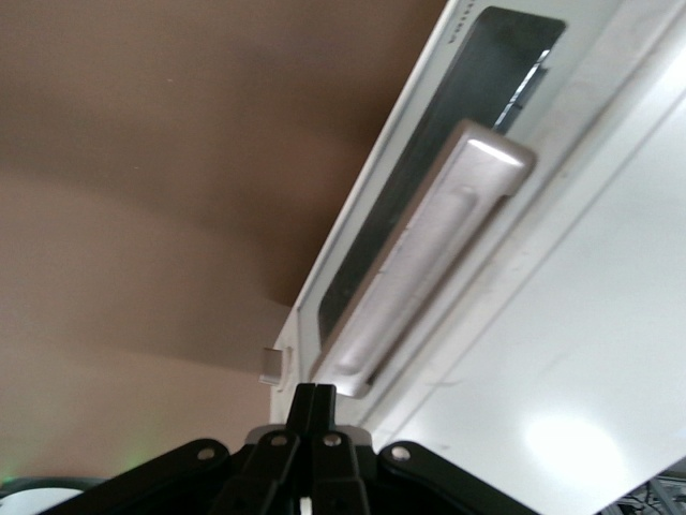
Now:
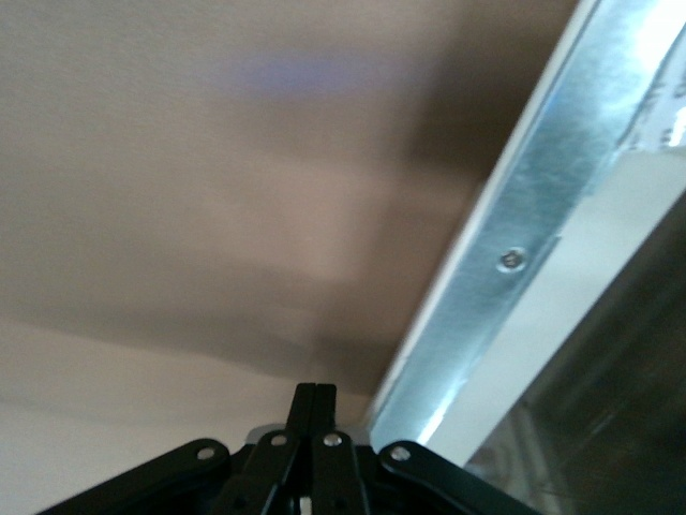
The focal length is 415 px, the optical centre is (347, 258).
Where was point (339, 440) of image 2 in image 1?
on the gripper
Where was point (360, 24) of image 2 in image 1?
out of view
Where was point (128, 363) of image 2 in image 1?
out of view
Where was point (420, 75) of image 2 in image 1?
out of view
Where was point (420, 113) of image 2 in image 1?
out of view
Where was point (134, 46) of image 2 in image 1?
out of view
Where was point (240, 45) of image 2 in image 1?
out of view
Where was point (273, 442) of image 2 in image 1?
on the gripper
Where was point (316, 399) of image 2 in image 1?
on the gripper
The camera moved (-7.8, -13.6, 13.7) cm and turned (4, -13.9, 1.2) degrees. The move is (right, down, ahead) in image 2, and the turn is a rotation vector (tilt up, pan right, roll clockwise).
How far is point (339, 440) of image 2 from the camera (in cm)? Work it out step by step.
In image 1: it moves with the camera, so can't triangulate
Depth by eye ≈ 10.6 cm
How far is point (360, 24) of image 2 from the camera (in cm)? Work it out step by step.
In image 1: out of view, so can't triangulate
Depth by eye ≈ 10.8 cm
